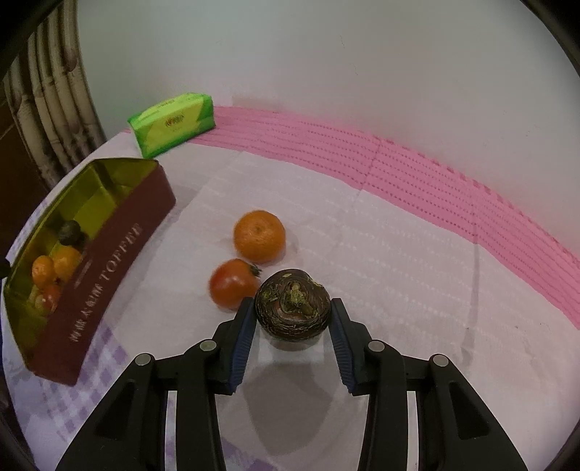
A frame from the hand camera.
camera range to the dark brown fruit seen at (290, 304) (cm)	10
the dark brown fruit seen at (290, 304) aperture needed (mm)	39
